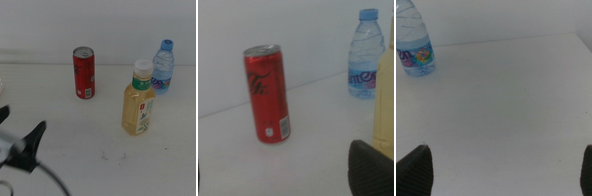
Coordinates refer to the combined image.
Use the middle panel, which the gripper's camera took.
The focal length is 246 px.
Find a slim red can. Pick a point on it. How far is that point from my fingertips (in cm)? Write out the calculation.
Where the fingertips would meet: pixel (275, 158), depth ≈ 11.9 cm
Slim red can: pixel (268, 93), depth ≈ 33.9 cm
Ahead = object depth - fingertip depth = 33.9 - 11.9 = 22.0 cm
Right of the fingertips ≈ -0.3 cm
Down from the fingertips ≈ -3.6 cm
Distance = sqrt(ahead^2 + right^2 + down^2) = sqrt(22.0^2 + (-0.3)^2 + (-3.6)^2) = 22.3 cm
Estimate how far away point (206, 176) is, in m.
0.356
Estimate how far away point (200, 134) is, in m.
0.457
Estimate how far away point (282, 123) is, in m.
0.370
